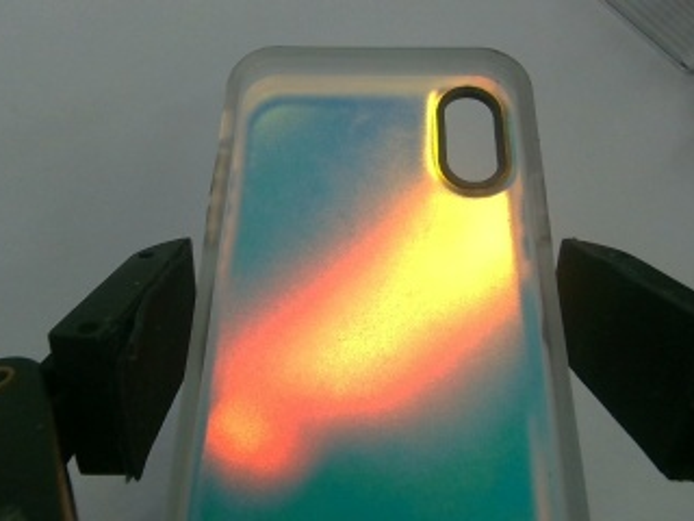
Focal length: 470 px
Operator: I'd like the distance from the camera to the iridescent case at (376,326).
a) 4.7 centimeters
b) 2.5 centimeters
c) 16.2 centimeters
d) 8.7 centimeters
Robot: d) 8.7 centimeters
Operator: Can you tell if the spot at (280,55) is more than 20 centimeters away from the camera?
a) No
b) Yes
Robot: a) No
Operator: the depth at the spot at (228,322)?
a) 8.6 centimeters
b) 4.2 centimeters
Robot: a) 8.6 centimeters
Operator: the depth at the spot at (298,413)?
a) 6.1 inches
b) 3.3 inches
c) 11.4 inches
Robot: b) 3.3 inches
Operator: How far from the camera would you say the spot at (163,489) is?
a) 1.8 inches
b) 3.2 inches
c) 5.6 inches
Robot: c) 5.6 inches
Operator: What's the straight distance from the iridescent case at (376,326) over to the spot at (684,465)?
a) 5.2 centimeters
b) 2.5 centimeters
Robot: a) 5.2 centimeters
